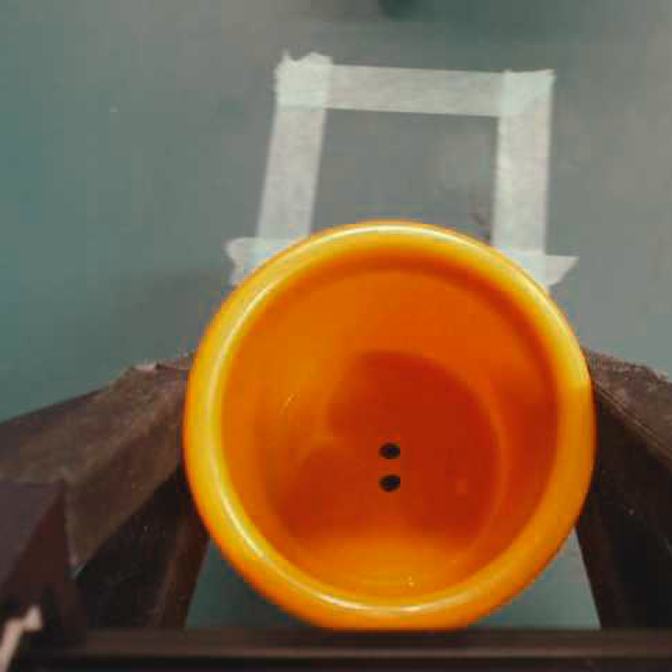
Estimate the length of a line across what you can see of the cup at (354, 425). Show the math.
Physical size: about 5.3 cm
Edges: (184, 425), (594, 425)
Apparent size = 594 - 184 = 410 px
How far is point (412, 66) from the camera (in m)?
0.207
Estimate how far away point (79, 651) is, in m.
0.078
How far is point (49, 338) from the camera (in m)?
0.183
